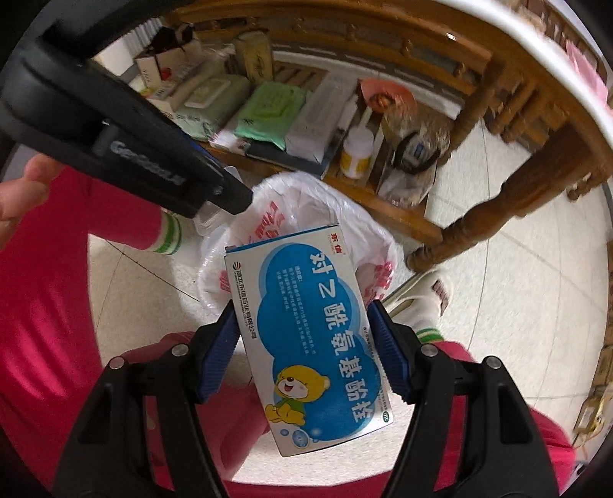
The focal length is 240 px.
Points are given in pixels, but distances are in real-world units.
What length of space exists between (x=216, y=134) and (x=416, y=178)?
37.6cm

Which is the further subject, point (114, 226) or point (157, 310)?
point (157, 310)

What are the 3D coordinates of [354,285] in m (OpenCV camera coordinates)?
(0.022, 0.018, 0.107)

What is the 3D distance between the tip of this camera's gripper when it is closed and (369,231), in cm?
22.0

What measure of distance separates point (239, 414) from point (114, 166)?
38.9 centimetres

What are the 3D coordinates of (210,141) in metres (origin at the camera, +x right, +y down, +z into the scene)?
(-0.189, -0.205, 0.404)

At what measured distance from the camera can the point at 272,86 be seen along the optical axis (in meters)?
0.392

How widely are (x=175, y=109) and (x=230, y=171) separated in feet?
1.236

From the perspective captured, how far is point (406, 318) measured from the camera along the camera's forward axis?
0.397 metres

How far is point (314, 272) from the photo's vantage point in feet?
0.351

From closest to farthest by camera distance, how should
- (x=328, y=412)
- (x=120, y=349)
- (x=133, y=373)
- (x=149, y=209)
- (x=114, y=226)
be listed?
(x=133, y=373) → (x=328, y=412) → (x=114, y=226) → (x=149, y=209) → (x=120, y=349)

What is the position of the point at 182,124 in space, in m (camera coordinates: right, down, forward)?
(-0.253, -0.248, 0.386)

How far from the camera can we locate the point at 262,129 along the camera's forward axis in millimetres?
365

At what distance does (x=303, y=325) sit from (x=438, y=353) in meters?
0.058

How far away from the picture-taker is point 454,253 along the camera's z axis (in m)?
0.359

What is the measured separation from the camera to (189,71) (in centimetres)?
36.8

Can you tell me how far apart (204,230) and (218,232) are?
182mm

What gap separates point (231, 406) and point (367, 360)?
323mm

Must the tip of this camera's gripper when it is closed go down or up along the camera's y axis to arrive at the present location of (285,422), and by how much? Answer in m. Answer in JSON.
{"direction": "down", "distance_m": 0.045}

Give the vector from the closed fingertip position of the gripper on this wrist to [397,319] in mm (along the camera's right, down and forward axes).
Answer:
(173, 104, 283)

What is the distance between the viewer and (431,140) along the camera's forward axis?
401 mm

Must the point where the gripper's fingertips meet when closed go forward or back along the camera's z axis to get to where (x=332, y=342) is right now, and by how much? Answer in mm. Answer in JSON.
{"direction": "back", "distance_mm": 32}

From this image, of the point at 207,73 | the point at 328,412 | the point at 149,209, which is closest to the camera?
the point at 328,412

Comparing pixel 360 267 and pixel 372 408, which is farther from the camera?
pixel 360 267

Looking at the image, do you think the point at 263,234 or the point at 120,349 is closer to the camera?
the point at 263,234

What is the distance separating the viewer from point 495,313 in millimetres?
486

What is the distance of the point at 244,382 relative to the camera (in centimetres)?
45.0
